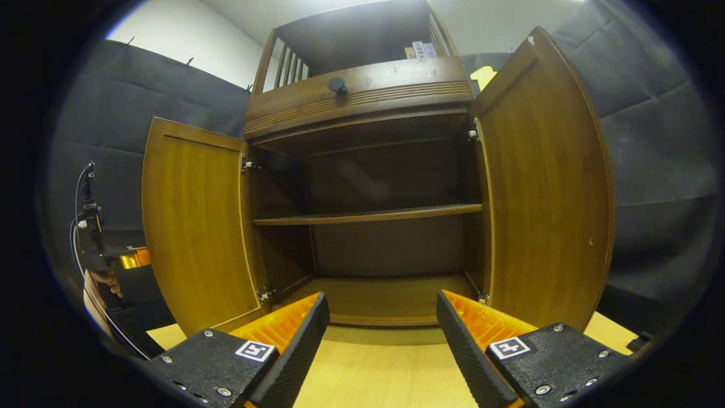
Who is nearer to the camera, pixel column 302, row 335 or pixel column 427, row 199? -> Going with pixel column 302, row 335.
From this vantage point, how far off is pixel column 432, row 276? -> Approximately 733 millimetres.
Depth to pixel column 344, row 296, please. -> Approximately 639 millimetres.
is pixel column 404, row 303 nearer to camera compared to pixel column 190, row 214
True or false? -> False.
